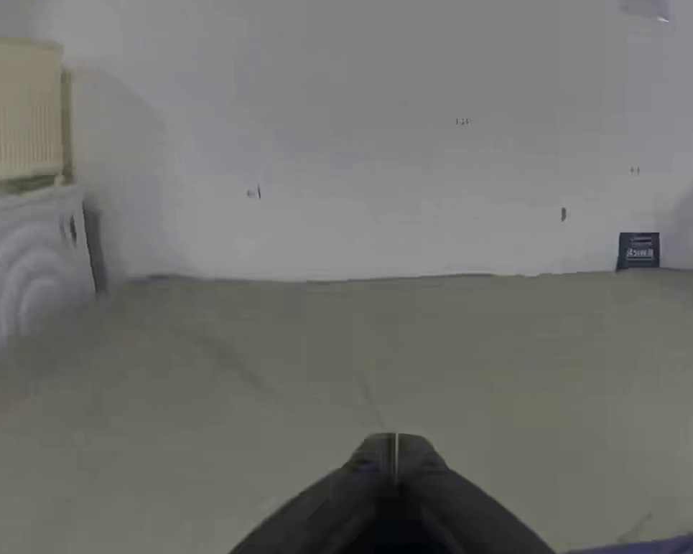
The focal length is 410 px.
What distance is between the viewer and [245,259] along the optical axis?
1.288 meters

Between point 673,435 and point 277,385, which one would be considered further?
point 277,385

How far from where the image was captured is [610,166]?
3.600 feet

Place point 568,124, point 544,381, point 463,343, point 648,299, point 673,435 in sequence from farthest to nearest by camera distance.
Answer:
point 568,124
point 648,299
point 463,343
point 544,381
point 673,435

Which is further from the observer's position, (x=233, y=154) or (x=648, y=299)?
(x=233, y=154)

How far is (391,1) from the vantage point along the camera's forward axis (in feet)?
3.373

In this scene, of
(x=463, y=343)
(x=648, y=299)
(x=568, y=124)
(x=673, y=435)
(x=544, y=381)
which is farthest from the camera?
(x=568, y=124)

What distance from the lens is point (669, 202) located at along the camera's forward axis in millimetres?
1100

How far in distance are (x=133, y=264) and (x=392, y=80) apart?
105.8cm

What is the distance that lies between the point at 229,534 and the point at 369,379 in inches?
13.20

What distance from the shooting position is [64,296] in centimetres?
108.0

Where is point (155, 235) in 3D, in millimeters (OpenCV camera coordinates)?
(-653, -136, 1300)

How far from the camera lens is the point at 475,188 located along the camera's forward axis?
116.4cm

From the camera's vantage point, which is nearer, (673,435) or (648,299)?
(673,435)

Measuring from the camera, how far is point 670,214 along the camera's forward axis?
1.110m

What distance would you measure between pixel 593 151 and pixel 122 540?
143.4 cm

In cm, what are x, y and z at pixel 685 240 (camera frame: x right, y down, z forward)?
(121.3, -13.1, 112.3)

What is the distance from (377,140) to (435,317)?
1.897 ft

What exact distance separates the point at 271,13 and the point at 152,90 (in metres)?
0.459

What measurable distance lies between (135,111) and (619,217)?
165.7 centimetres

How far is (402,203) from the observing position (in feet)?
3.924

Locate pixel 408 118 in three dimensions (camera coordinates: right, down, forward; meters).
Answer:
(0.173, -0.467, 1.127)

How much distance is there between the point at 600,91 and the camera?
3.400 feet
